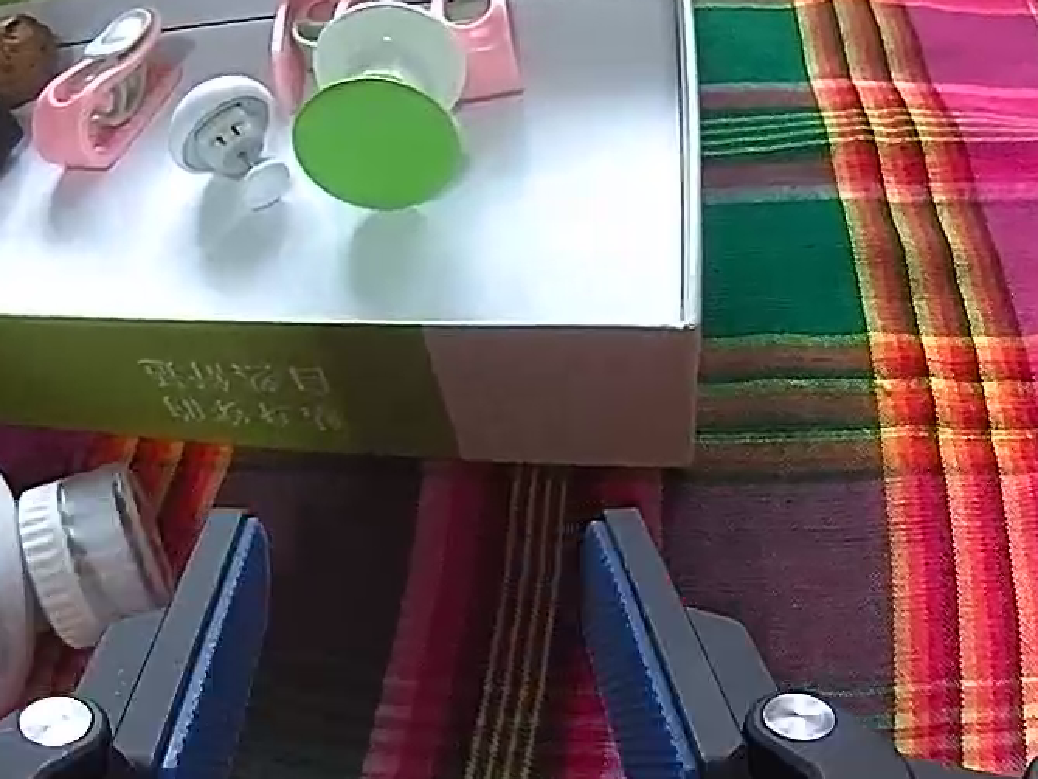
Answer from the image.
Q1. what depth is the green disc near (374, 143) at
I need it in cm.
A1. The depth is 19.0 cm.

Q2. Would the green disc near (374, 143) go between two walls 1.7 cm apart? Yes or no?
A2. no

